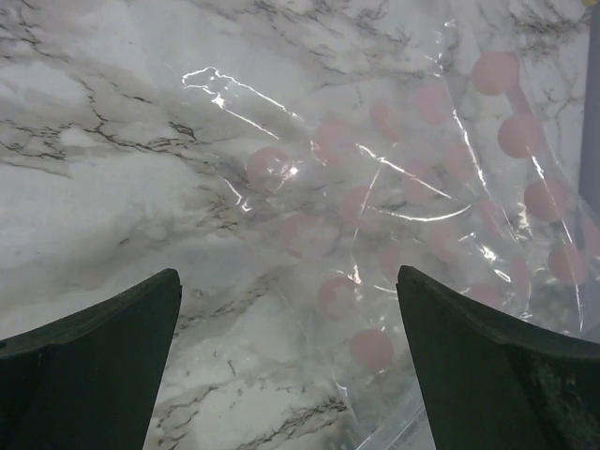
<question>Is the surface at (254, 420) more distant from the camera than 13in?</question>
<answer>no</answer>
<question>Which one is closer up, the surface at (427, 437) or the surface at (517, 337)?</question>
<answer>surface at (517, 337)</answer>
<question>how much behind the surface at (31, 299) is the surface at (393, 187)
[inches] No need to be exact. Leave out the unit.</question>
<answer>4</answer>
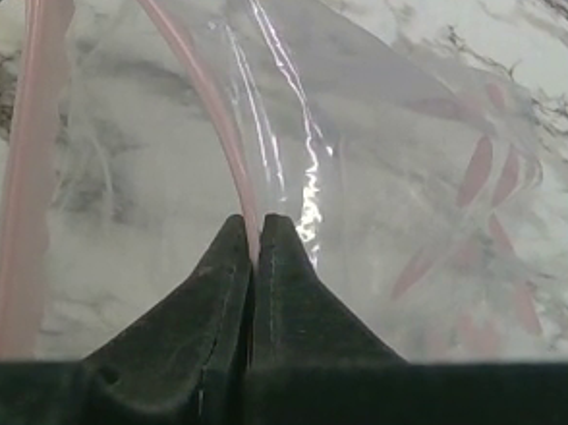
<question>Is the surface at (190, 298) more distant from the camera than 9in?</question>
<answer>no</answer>
<question>how much behind the surface at (70, 248) is the surface at (532, 12)
[inches] No need to be exact. Leave out the unit.</question>
<answer>6</answer>
